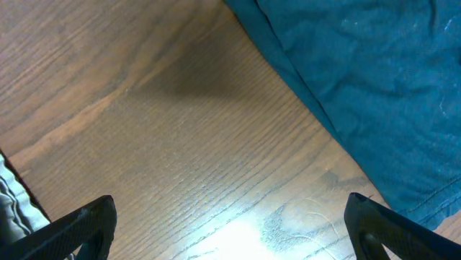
Sideways and up-down adjustment to point the claw at the navy garment located at (364, 54)? A rough figure will do.

right by 133mm / up by 43mm

Along the viewing direction, how far away is the navy garment located at (364, 54)? A rough figure will do.

around 229mm

